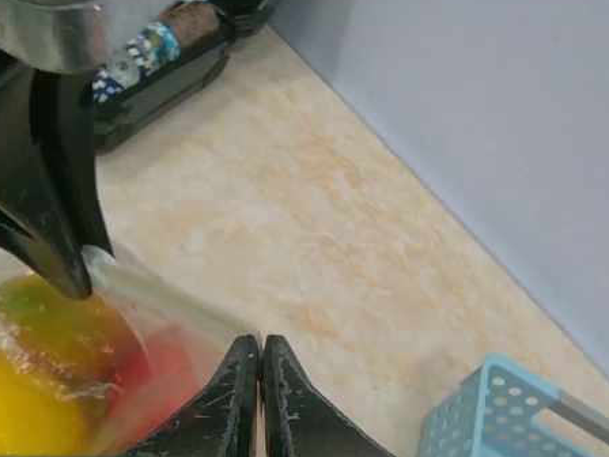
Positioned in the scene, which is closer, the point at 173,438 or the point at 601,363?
the point at 173,438

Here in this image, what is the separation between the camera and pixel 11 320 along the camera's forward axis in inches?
9.31

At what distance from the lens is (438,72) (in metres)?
0.643

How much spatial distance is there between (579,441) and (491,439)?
0.221 ft

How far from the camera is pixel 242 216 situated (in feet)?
1.666

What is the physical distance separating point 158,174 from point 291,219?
0.123 meters

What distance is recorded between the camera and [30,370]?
0.235 meters

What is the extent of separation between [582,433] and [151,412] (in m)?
0.368

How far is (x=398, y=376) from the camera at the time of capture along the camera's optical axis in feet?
1.558

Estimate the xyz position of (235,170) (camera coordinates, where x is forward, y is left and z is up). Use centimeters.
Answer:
(54.0, 6.3, 5.2)

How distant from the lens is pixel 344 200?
22.90 inches

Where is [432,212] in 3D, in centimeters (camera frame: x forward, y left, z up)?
(63.6, -13.6, 1.6)

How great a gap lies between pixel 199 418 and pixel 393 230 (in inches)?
20.08

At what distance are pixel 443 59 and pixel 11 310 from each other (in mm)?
522

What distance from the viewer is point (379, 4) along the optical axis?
26.00 inches

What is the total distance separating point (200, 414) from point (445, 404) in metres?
0.383

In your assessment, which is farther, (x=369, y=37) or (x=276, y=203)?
(x=369, y=37)

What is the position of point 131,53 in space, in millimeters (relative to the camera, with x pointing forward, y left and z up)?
(469, 138, 138)

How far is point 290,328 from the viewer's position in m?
0.456

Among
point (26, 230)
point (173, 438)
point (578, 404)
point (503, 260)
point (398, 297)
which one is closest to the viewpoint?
point (173, 438)

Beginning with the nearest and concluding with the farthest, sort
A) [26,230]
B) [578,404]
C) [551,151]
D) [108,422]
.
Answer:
[26,230] → [108,422] → [578,404] → [551,151]

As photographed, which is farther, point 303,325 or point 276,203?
point 276,203

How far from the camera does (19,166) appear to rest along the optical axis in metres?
0.137
